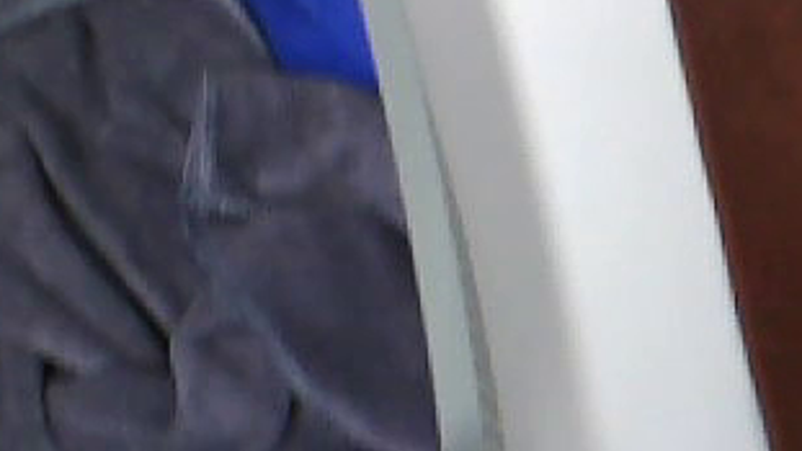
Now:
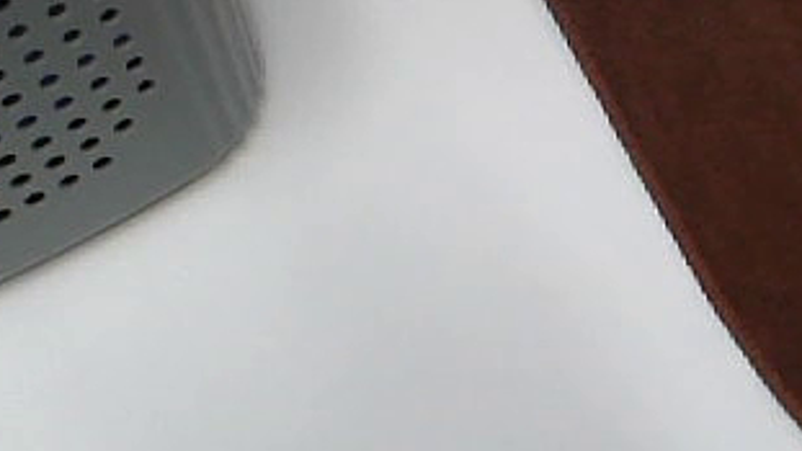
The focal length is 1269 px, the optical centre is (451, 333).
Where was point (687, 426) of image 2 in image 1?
out of view
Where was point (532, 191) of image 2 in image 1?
out of view
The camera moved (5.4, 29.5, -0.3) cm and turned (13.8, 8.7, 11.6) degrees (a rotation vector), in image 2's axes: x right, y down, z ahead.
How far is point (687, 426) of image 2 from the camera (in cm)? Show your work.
In image 1: out of view, so can't triangulate
Depth ≈ 35.3 cm
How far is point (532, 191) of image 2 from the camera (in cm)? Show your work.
In image 1: out of view, so can't triangulate
Depth ≈ 38.7 cm
